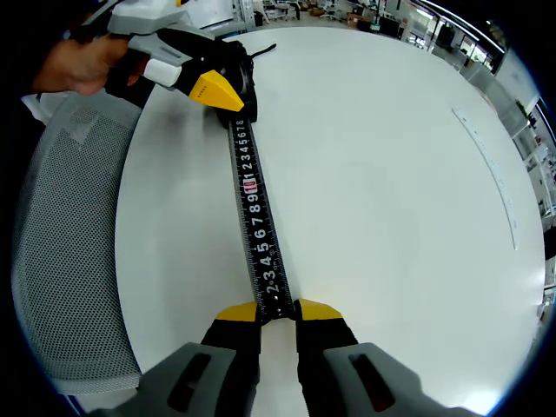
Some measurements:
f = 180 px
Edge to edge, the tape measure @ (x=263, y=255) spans 23 mm.
